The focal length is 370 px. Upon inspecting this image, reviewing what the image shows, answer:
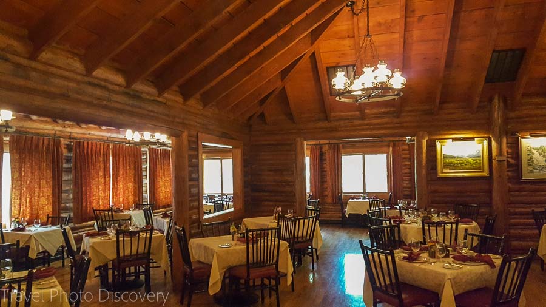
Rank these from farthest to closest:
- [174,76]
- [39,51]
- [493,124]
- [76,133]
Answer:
[76,133], [493,124], [174,76], [39,51]

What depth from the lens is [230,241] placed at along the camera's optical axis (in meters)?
5.38

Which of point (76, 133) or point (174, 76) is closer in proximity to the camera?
point (174, 76)

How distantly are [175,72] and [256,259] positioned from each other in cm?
297

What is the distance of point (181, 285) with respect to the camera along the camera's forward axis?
20.5ft

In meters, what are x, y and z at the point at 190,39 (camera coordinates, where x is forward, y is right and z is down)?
(4.72, -1.04, -1.43)

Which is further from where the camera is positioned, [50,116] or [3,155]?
[3,155]

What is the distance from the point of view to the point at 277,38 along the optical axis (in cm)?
614

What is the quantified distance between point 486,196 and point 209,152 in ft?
31.3

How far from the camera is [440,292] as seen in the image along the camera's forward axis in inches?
146

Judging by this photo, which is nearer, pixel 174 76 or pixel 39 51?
pixel 39 51

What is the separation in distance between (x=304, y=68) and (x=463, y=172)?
4186 mm

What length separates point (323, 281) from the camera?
6234 mm

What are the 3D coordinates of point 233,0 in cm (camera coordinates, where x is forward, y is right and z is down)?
(436, -46, -177)

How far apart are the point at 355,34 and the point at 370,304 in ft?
15.0

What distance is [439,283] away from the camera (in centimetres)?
369

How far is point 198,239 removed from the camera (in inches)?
222

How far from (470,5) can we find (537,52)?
180 centimetres

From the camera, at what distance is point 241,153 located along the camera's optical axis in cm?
913

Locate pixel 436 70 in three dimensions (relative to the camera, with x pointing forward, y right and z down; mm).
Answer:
(7473, 3263, -1653)

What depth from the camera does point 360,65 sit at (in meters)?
7.49

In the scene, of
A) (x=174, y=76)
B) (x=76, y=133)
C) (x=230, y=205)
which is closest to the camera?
(x=174, y=76)

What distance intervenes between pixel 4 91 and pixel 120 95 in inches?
62.6
